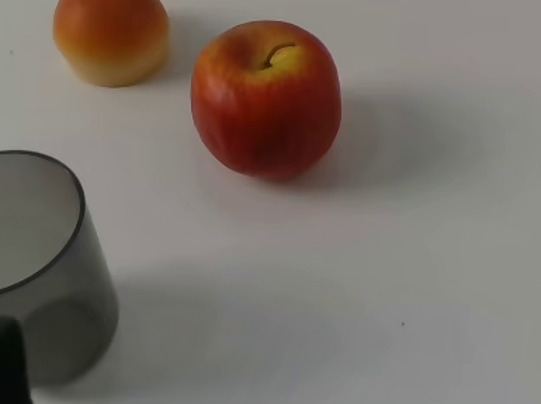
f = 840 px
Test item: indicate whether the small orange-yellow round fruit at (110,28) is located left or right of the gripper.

Left.

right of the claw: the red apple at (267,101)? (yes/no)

No.

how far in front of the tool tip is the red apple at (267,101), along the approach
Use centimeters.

29 cm.

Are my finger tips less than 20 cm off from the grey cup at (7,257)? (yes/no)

No.

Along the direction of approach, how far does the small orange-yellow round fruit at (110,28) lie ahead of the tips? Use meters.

0.37 m.

